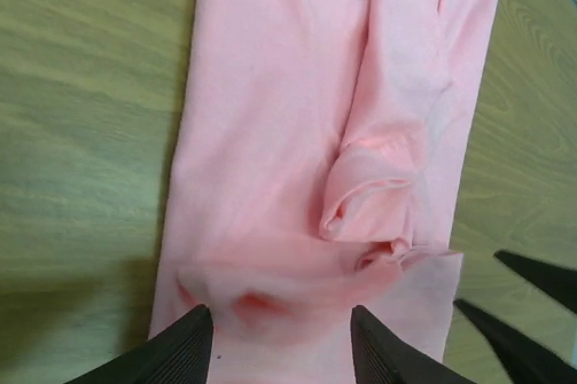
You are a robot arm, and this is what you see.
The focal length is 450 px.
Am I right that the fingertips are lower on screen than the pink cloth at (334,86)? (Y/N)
Y
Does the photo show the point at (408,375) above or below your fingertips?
below
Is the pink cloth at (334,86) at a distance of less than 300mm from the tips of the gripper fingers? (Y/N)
Y
